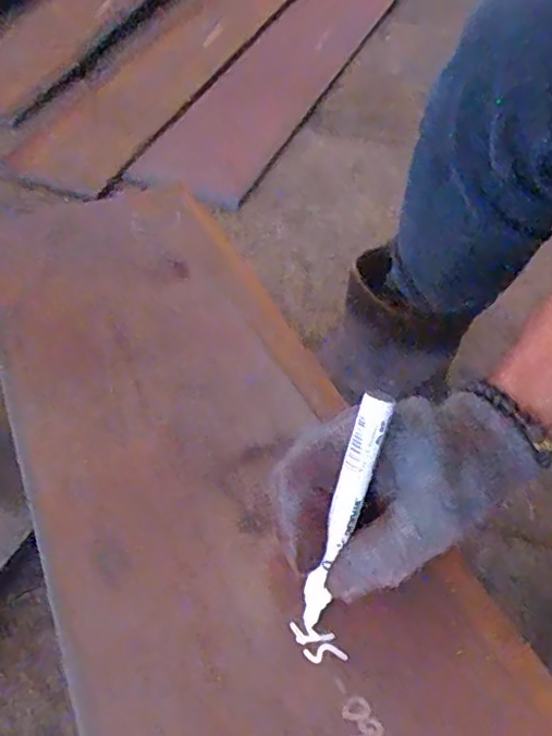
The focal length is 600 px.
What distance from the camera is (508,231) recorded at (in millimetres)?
524

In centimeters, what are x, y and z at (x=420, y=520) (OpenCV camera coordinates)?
(6.9, 7.3, 28.8)

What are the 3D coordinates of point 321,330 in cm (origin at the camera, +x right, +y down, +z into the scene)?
(6.6, -5.3, 88.0)

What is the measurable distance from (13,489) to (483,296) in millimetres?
535

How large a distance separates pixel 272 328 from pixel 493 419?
58.6cm

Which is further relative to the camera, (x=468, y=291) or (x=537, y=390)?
(x=468, y=291)

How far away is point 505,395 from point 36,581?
0.459 meters

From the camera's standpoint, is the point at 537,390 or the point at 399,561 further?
the point at 537,390

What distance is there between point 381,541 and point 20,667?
42.4 centimetres

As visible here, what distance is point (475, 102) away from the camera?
1.553ft

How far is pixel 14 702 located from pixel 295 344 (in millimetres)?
556

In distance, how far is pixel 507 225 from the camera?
1.703 feet

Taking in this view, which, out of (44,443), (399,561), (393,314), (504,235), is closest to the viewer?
(399,561)

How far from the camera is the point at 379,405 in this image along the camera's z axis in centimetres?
27.9

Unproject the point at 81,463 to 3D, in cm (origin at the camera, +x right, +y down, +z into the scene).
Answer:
(-13.4, 6.6, 40.8)

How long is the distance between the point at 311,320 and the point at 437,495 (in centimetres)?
61.2

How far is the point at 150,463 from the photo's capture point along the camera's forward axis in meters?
0.410

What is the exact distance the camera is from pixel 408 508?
0.291 m

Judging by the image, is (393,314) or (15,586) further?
(393,314)

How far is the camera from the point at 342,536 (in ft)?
0.968

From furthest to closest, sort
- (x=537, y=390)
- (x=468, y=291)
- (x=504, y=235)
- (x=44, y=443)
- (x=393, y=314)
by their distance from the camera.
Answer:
(x=393, y=314) → (x=468, y=291) → (x=504, y=235) → (x=44, y=443) → (x=537, y=390)

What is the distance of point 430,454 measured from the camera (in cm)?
30.3

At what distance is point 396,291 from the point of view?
2.076 ft
